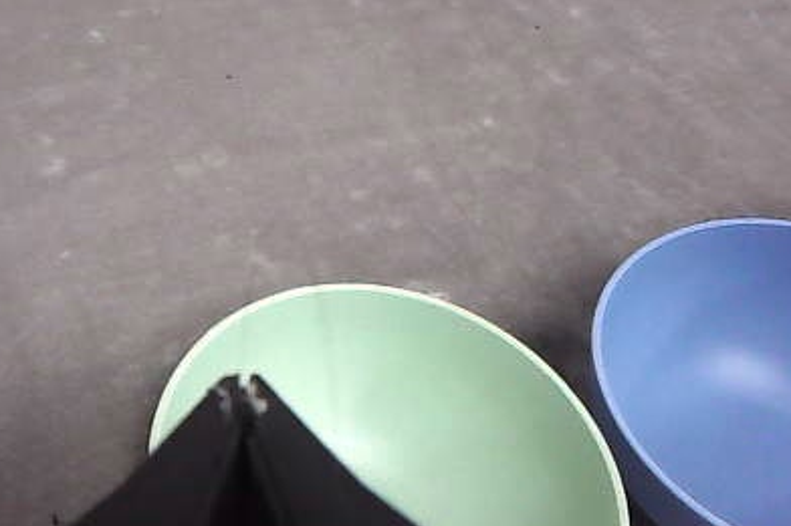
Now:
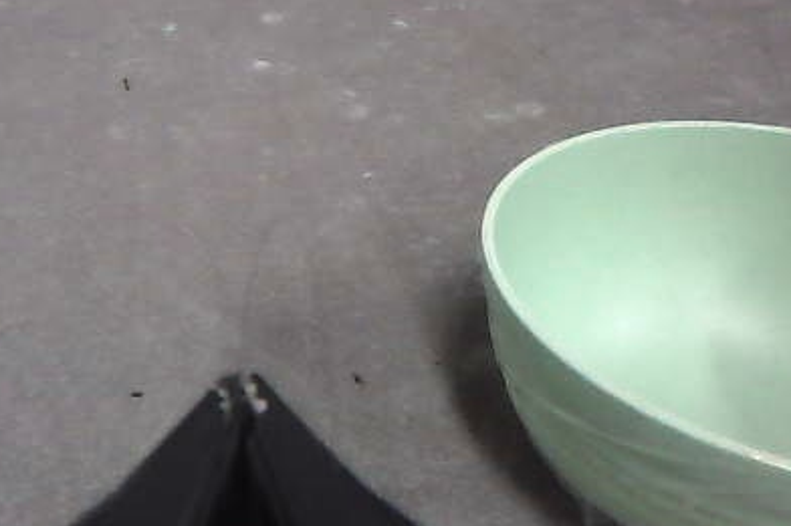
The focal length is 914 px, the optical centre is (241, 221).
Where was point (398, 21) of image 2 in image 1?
[93, 32]
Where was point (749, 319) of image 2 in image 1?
[373, 433]
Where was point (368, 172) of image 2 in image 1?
[65, 252]
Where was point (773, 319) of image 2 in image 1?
[390, 433]
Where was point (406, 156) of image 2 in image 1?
[101, 227]
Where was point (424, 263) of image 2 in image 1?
[117, 367]
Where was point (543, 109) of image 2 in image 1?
[227, 157]
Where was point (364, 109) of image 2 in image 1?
[60, 163]
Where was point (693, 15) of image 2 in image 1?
[362, 24]
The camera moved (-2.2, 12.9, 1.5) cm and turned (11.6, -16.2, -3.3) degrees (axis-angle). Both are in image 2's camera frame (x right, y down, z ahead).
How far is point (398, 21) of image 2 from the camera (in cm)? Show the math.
In image 1: (93, 32)
Lens distortion: small
Without the rotation = (93, 32) rotated by (-11.6, 16.2, 3.3) degrees = (360, 221)
Shift in y = 221 − 21 = 200 px
Pixels from centre = 221 − 221 = 0 px
Depth = (focal length × move down − pixels from centre × move ahead) ÷ shift = (914 × 12.9 − 0 × 1.5) ÷ 200 = (11790.6 − 0) ÷ 200 = 11790.6 ÷ 200 = 59.0 cm
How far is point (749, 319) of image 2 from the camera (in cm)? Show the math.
In image 1: (373, 433)
Lens distortion: small
Without the rotation = (373, 433) rotated by (-11.6, 16.2, 3.3) degrees = (658, 688)
Shift in y = 688 − 319 = 369 px
Pixels from centre = 688 − 221 = 467 px
Depth = (focal length × move down − pixels from centre × move ahead) ÷ shift = (914 × 12.9 − 467 × 1.5) ÷ 369 = (11790.6 − 700.5) ÷ 369 = 11090.1 ÷ 369 = 30.1 cm
